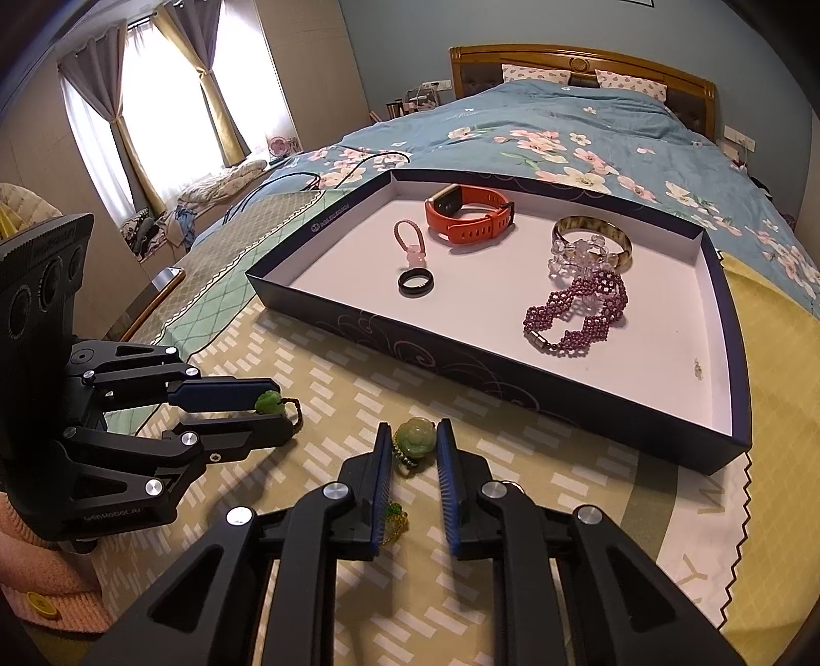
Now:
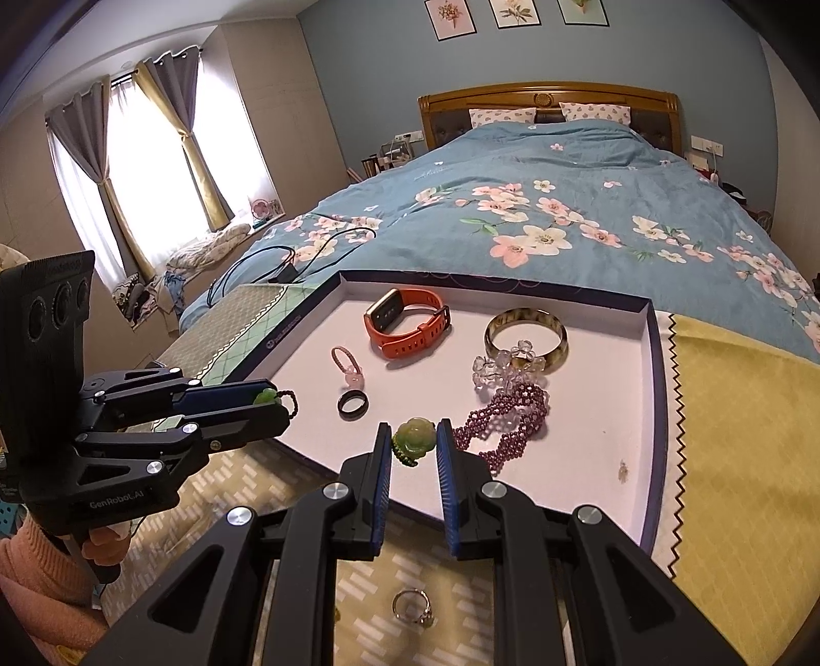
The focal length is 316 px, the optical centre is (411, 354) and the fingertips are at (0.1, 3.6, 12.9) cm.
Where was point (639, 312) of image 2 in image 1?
[694, 239]
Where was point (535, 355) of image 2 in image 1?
[608, 251]
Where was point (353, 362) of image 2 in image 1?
[419, 237]
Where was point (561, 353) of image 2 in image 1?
[628, 258]
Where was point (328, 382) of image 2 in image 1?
[385, 264]
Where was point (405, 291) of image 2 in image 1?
[466, 187]
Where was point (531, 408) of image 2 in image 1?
[613, 293]
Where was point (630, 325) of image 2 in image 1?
[684, 251]
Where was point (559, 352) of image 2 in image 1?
[627, 257]
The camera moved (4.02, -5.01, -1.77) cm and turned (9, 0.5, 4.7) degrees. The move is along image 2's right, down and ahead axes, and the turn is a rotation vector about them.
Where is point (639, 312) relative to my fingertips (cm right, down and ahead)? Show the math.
Same point in image 1: (694, 239)
Lens distortion: too large to triangulate
Estimated depth: about 19.1 cm
Right of the camera: about 17.2 cm
Down from the camera: about -3.2 cm
From the fingertips = (right, down, depth) - fingertips = (17.2, -3.2, 19.1) - (0.1, 3.6, 12.9) = (17.1, -6.8, 6.2) cm
Between the fingers? no
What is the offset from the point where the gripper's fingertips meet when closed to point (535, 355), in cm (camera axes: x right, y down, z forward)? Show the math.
Same point in image 1: (608, 251)
Lens distortion: too large to triangulate
Estimated depth: about 19.6 cm
Right of the camera: about 8.2 cm
Down from the camera: about 0.0 cm
From the fingertips = (right, down, depth) - fingertips = (8.2, 0.0, 19.6) - (0.1, 3.6, 12.9) = (8.1, -3.6, 6.7) cm
Between the fingers? no
